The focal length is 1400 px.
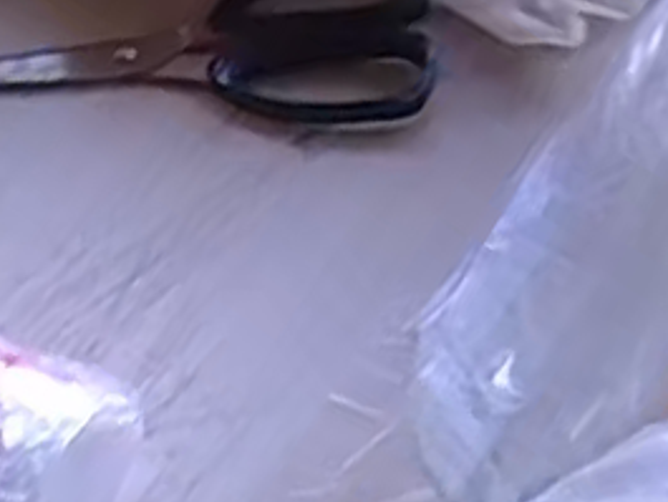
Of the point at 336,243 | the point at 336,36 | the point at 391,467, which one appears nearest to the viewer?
the point at 391,467

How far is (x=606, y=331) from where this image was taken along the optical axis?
1.419 feet

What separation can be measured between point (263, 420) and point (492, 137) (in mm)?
124

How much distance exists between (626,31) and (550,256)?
100 mm

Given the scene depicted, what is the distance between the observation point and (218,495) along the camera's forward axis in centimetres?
38.9

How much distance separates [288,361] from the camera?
41.2 centimetres

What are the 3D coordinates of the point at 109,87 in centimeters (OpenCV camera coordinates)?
(-7.6, -5.6, 47.6)

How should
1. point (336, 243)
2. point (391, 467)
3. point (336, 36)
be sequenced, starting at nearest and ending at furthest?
point (391, 467), point (336, 243), point (336, 36)

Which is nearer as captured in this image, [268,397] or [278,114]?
[268,397]

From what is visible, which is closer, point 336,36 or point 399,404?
point 399,404

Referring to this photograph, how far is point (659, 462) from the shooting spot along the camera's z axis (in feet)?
1.479

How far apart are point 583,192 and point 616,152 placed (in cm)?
2.0

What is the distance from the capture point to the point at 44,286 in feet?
1.426

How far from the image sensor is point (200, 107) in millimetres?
469

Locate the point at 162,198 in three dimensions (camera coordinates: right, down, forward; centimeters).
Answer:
(-5.4, -1.7, 44.9)

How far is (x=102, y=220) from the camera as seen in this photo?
446mm

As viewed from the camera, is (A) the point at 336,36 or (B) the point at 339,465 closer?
(B) the point at 339,465

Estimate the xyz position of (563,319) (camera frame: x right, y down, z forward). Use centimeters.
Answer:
(6.9, 2.0, 41.9)

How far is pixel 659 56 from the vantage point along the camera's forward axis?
18.59 inches

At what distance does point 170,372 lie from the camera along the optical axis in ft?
1.357

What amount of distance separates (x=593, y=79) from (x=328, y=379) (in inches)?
5.60

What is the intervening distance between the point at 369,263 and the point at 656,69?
0.125m

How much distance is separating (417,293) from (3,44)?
0.181 m
